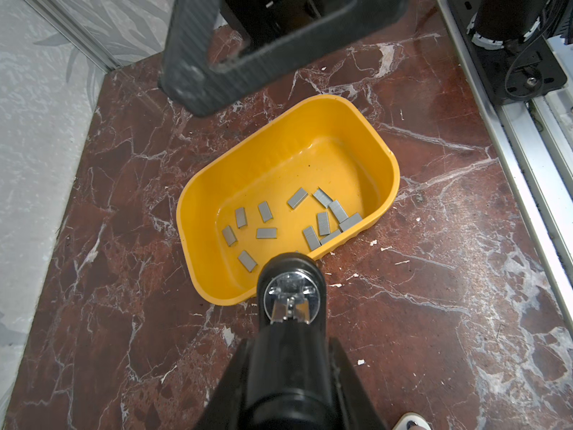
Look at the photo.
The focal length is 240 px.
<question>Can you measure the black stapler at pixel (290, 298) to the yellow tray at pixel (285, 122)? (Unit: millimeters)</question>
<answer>Looks like 240 mm.</answer>
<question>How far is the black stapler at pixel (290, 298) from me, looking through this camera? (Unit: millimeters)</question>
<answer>That's 110 mm.</answer>
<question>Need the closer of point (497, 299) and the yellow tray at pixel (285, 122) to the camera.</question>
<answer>Closer: point (497, 299)</answer>
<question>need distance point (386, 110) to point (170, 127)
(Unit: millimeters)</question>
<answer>I get 383 mm.</answer>
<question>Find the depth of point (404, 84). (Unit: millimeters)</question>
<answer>Somewhere near 332 mm.</answer>
